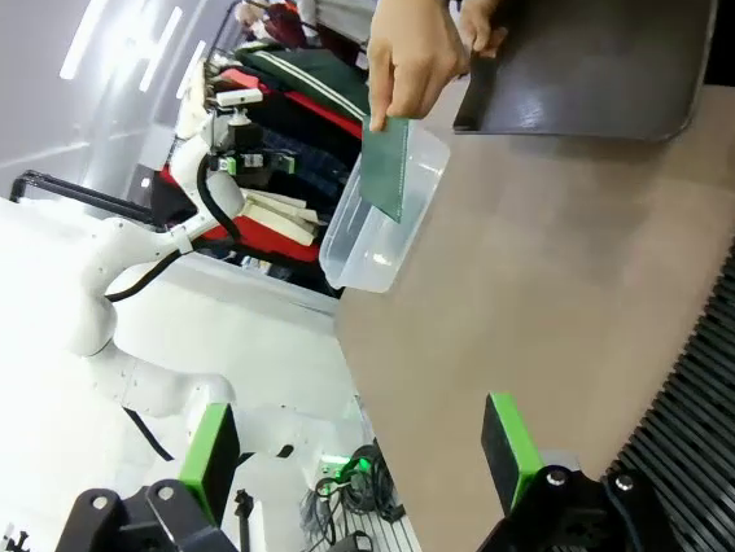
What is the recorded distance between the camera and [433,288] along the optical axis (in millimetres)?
708

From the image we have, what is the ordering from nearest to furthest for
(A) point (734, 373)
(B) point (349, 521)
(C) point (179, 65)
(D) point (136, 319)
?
(A) point (734, 373) < (B) point (349, 521) < (D) point (136, 319) < (C) point (179, 65)

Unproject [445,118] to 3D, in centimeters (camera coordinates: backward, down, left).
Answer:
(-87.8, -30.9, -15.4)

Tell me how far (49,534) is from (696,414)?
3.223 meters

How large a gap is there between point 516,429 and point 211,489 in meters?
0.080

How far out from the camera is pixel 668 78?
0.319 metres

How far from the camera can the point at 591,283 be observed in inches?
16.53

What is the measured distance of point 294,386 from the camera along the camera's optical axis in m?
2.143

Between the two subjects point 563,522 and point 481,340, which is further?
point 481,340

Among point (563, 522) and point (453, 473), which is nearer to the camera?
point (563, 522)

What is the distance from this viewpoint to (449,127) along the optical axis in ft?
2.770

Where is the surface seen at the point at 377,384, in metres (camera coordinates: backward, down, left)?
(-0.771, 0.181, -0.018)

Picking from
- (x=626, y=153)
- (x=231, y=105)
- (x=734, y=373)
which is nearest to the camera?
(x=734, y=373)

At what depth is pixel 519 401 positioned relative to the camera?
459 millimetres

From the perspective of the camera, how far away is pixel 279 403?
2135 millimetres

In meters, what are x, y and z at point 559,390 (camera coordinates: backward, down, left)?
(-0.412, 0.109, -0.183)

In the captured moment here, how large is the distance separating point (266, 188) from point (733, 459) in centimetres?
195.6

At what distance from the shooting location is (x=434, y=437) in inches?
22.62

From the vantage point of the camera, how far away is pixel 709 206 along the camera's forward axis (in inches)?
12.21

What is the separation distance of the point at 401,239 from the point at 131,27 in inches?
159.04

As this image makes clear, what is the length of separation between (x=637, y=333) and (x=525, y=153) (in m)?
0.322

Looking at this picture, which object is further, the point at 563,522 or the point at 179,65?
the point at 179,65

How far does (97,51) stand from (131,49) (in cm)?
82.6
